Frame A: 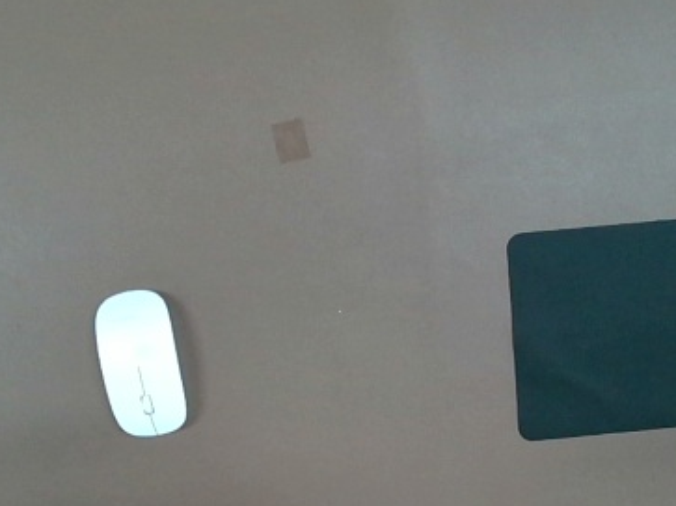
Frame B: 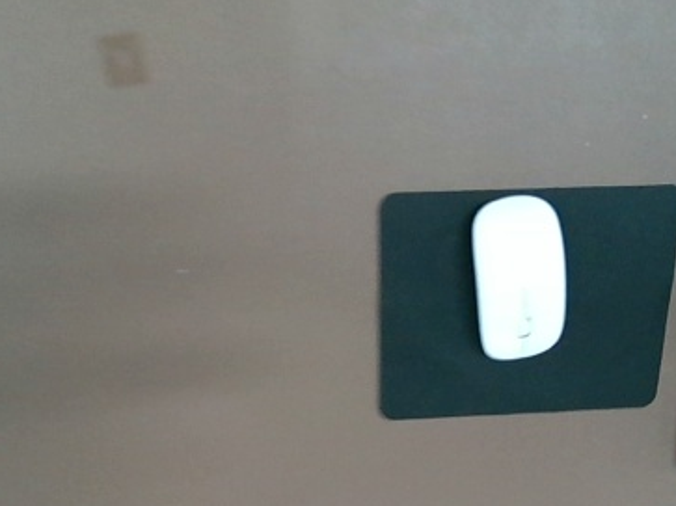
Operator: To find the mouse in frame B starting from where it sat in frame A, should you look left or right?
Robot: Right.
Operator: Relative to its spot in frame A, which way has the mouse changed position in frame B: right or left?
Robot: Right.
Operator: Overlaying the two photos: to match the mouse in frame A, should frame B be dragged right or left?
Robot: Left.
